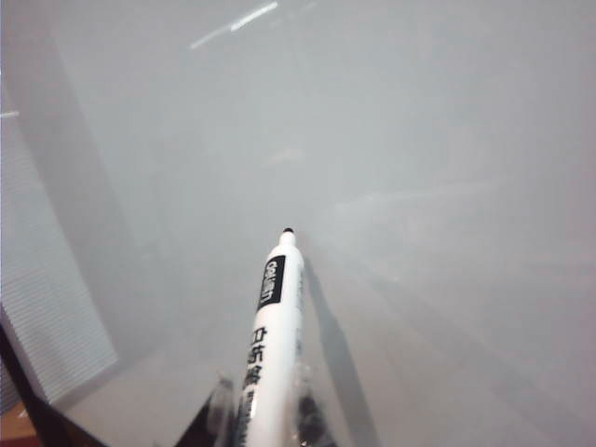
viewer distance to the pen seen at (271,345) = 11.7 cm
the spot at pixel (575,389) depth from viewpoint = 14.5 cm
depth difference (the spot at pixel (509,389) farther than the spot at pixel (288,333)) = 3.8 cm
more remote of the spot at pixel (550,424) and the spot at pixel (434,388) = the spot at pixel (434,388)
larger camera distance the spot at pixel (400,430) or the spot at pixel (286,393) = the spot at pixel (400,430)
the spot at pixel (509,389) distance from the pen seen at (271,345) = 10.1 cm
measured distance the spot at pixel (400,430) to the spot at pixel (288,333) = 11.5 cm
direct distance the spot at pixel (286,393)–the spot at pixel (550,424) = 11.1 cm
